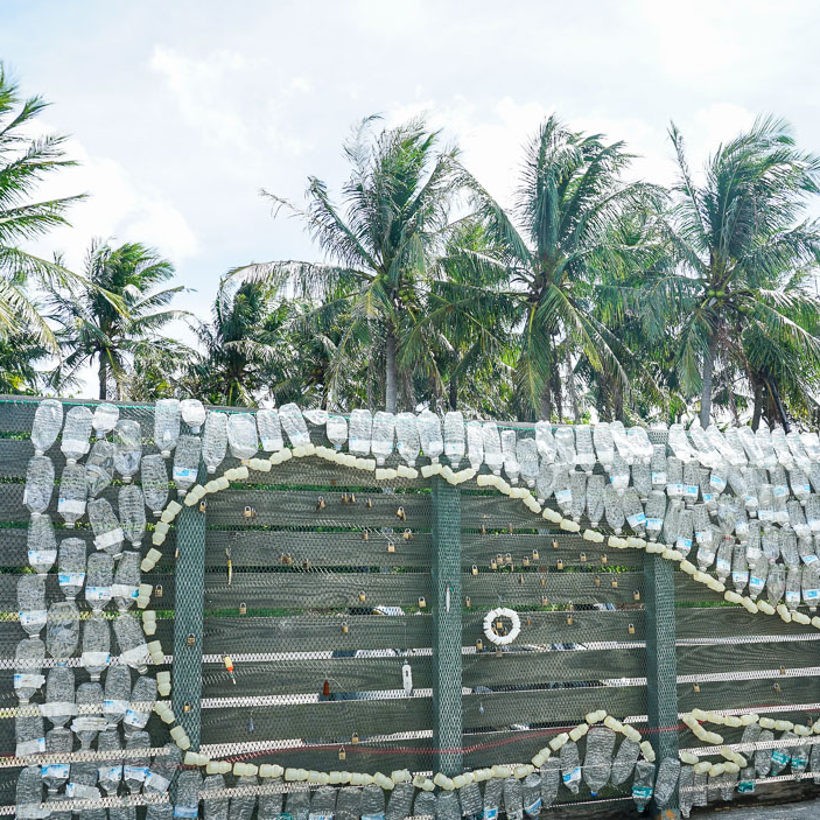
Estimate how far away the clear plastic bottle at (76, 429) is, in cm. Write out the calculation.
Edge pixels: (79, 405), (74, 460)
Real size ~ 21.0 cm
Apparent size = sqrt((79 - 74)**2 + (460 - 405)**2) = 55 px
Focal length ~ 820 px
Distance from the camera = focal length * real size / apparent size = 820 * 21.0 / 55 = 313.1 cm
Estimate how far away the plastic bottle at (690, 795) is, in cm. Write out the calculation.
Edge pixels: (687, 764), (687, 819)
Real size ~ 26.7 cm
Apparent size = 819 - 764 = 55 px
Distance from the camera = focal length * real size / apparent size = 820 * 26.7 / 55 = 398.1 cm
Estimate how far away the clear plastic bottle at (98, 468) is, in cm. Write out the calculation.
Edge pixels: (100, 439), (97, 496)
Real size ~ 22.0 cm
Apparent size = sqrt((100 - 97)**2 + (496 - 439)**2) = 57 px
Distance from the camera = focal length * real size / apparent size = 820 * 22.0 / 57 = 316.5 cm
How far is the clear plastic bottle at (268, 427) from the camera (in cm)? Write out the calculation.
Edge pixels: (266, 408), (273, 452)
Real size ~ 18.4 cm
Apparent size = sqrt((273 - 266)**2 + (452 - 408)**2) = 45 px
Distance from the camera = focal length * real size / apparent size = 820 * 18.4 / 45 = 335.3 cm
